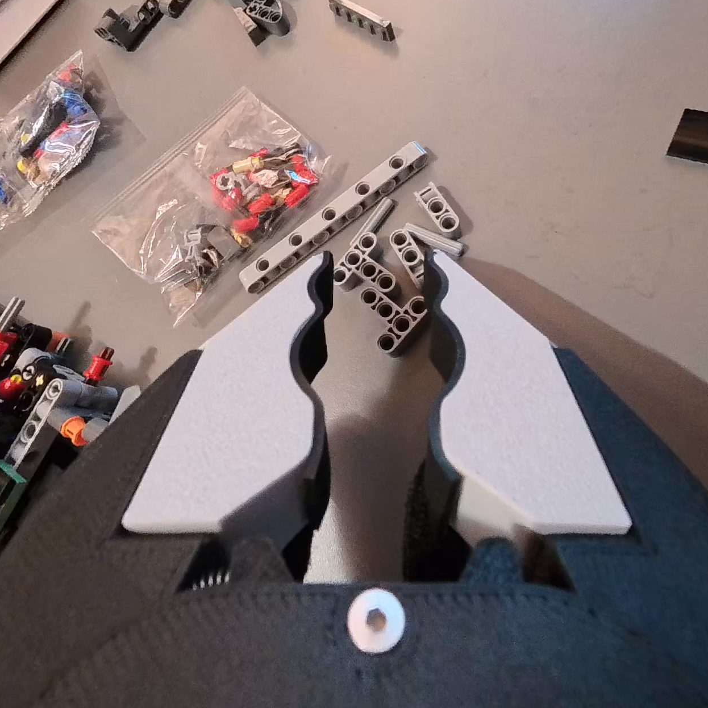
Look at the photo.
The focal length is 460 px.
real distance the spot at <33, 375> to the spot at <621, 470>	18.9cm
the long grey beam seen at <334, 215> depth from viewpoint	17.0cm
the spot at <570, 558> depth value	6.0cm
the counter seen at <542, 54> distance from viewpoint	16.1cm
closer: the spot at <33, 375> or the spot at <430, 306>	the spot at <430, 306>
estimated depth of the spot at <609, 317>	13.7cm
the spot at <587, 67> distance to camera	15.4cm
